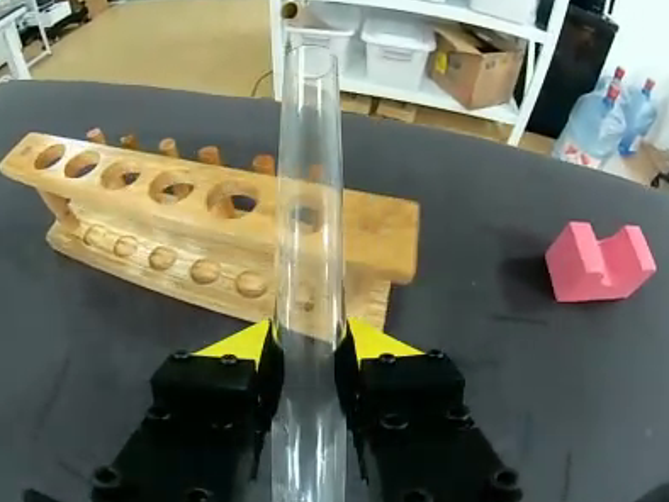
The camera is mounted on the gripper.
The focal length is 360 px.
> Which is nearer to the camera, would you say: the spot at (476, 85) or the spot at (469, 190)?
spot at (469, 190)
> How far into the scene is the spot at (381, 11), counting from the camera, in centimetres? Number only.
138.1
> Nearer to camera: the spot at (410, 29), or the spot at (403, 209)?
spot at (403, 209)
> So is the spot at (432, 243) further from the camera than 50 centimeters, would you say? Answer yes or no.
No.
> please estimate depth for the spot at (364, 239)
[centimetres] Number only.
13.1
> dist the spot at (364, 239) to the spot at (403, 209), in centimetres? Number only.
2.2
